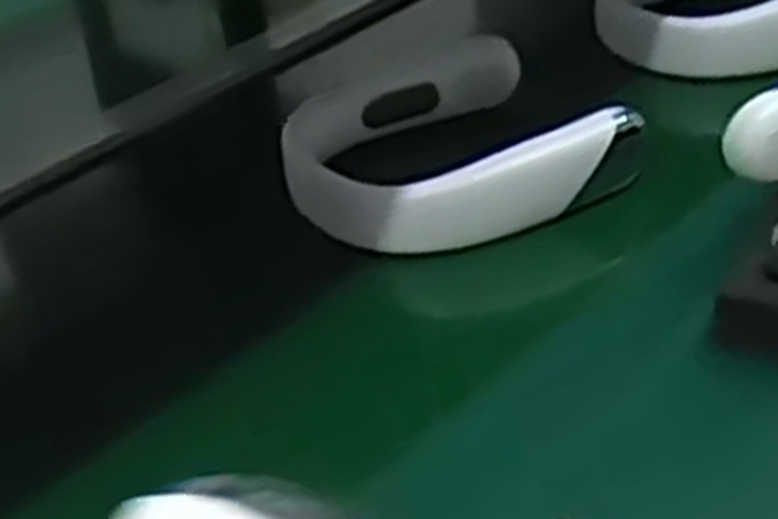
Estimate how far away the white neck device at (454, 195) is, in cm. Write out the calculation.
Endpoints: (314, 225), (634, 109)
Physical size ≈ 22.1 cm
Size in the image = sqrt((634 - 314)^2 + (225 - 109)^2) = 340 px
Focal length ≈ 1240 px
Depth = focal length * physical size / size in the image = 1240 * 22.1 / 340 = 80.6 cm
